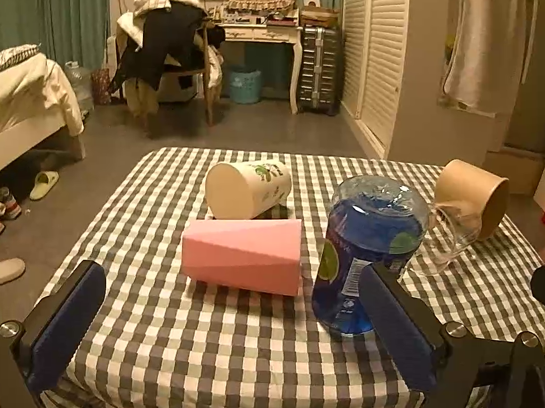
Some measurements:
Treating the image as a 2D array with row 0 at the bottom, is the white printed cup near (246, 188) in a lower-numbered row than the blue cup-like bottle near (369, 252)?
no
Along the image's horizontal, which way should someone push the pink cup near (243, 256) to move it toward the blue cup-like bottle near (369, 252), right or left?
right
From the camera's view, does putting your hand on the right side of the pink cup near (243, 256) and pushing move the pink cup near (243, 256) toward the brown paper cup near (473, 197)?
no
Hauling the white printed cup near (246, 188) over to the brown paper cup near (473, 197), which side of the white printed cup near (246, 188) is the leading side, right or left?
right
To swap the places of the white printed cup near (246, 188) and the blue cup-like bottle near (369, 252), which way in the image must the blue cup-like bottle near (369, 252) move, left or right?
left
